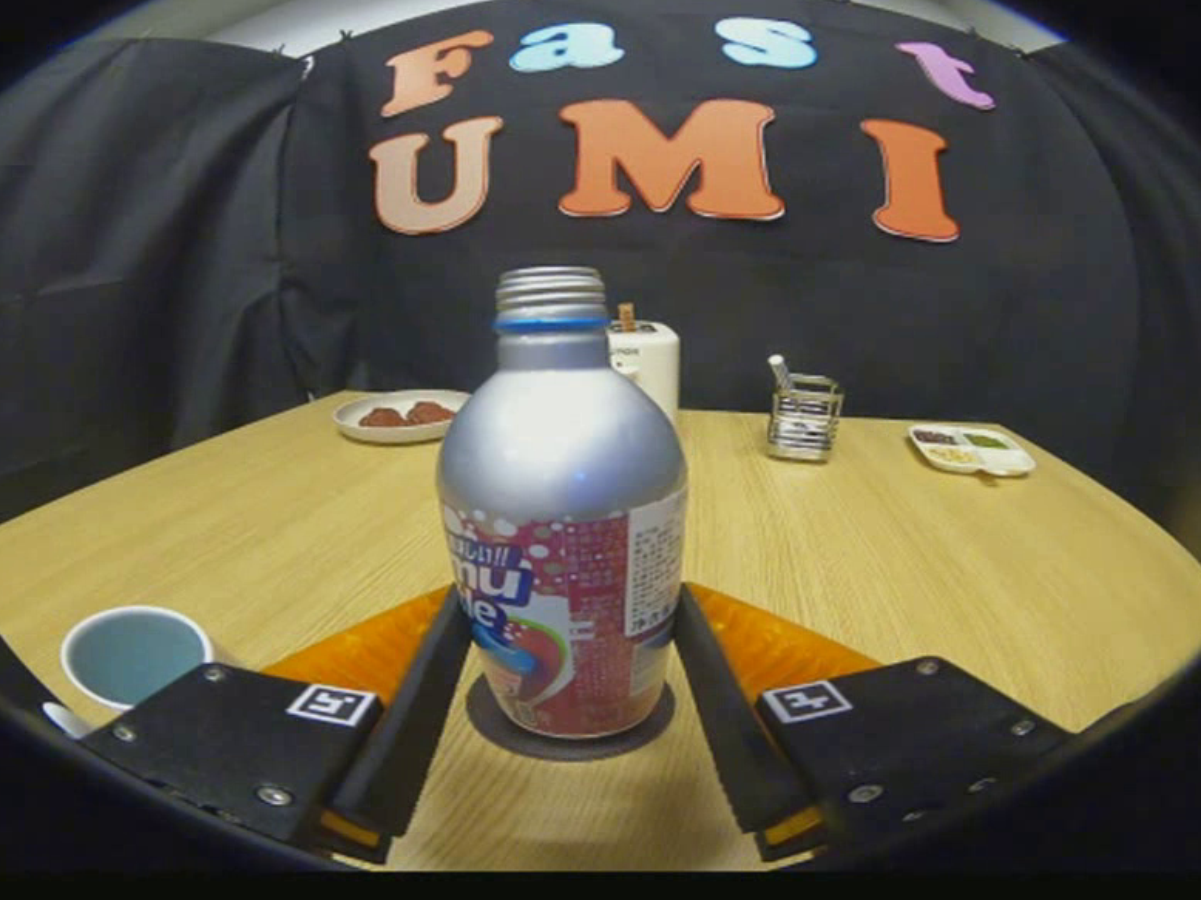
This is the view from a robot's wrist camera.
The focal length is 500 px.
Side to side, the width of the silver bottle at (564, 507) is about 6.1 cm.
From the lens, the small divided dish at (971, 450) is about 43.3 cm away.
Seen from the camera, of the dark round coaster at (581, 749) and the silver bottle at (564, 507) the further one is the dark round coaster.
